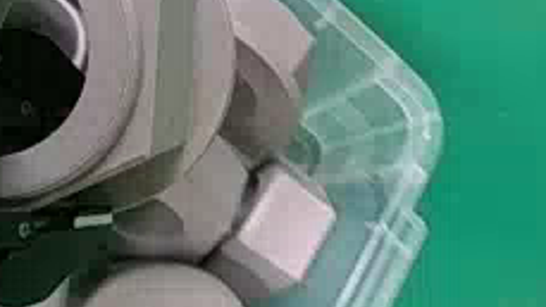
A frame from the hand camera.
**Question:** Please report the distance between the lens and pixel (516, 239). Spell it out.
**Answer:** five hundred seven millimetres

**Question:** Please report the distance between the lens and pixel (296, 10). Spell it out.
**Answer:** three hundred four millimetres

**Question:** Please report the distance between the lens and pixel (258, 60). Spell it out.
**Answer:** two hundred sixty-six millimetres

**Question:** Please report the distance between the lens and pixel (275, 120). Spell it out.
**Answer:** two hundred ninety-nine millimetres

